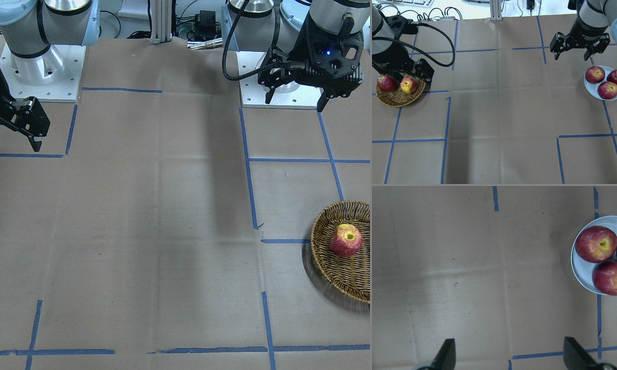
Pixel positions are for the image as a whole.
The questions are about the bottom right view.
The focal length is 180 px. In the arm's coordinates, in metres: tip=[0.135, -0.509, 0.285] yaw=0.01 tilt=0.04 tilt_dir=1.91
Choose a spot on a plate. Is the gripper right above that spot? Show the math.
Plate: pixel (580, 275)
Spot straight below the gripper: (501, 294)
Offset right in the image ≈ 0.188 m
Offset up in the image ≈ 0.044 m
Image right, in the arm's axes = (cos(yaw), sin(yaw)) = (cos(0.01), sin(0.01)) = (1.000, 0.010)
Image up, in the arm's axes = (-sin(yaw), cos(yaw)) = (-0.010, 1.000)
Move = offset right × image right + offset up × image up = 0.188 × (1.000, 0.010) + 0.044 × (-0.010, 1.000) = (0.188, 0.046) m
New position = tip + move = (0.135, -0.509) + (0.188, 0.046) = (0.323, -0.463) m
Length of the move = √(0.188² + 0.046²) = 0.194 m
Lined up (within 0.02 m)? 0.194 ≥ 0.02, so no
